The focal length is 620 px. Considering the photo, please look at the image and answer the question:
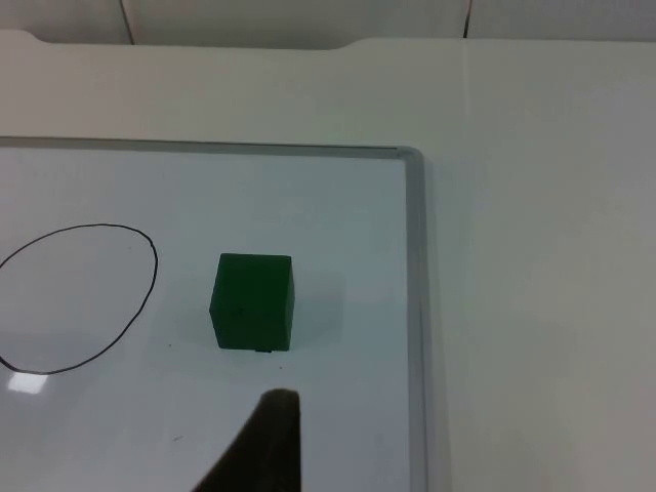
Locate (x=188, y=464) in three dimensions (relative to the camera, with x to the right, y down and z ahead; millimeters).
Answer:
(-85, 124, 387)

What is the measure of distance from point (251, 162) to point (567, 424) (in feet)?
1.116

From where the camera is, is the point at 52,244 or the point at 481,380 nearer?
the point at 481,380

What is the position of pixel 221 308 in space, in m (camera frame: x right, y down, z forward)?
(-0.068, 0.029, 0.403)

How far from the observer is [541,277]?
0.478 m

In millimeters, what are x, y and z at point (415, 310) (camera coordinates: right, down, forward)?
(65, 34, 459)

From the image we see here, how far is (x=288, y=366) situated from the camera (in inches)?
16.95

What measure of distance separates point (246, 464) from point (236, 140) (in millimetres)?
533

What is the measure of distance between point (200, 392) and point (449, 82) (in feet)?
1.370

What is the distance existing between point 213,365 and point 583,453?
245mm

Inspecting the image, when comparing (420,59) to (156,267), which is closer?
(156,267)

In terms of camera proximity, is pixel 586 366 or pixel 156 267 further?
pixel 156 267

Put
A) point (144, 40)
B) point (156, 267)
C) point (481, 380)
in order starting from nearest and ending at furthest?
point (481, 380)
point (156, 267)
point (144, 40)

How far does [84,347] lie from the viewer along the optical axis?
17.57 inches

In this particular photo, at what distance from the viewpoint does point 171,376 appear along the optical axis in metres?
0.429

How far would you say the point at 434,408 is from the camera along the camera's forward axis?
40.8cm

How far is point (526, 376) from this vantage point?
422mm

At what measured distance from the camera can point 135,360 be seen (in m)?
0.438

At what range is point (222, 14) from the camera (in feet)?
2.384

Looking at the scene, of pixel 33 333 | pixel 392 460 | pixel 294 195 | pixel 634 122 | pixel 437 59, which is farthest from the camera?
pixel 437 59

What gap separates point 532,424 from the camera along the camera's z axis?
40.0cm

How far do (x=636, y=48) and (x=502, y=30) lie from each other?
14.3cm

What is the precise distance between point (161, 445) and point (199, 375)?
5.2cm
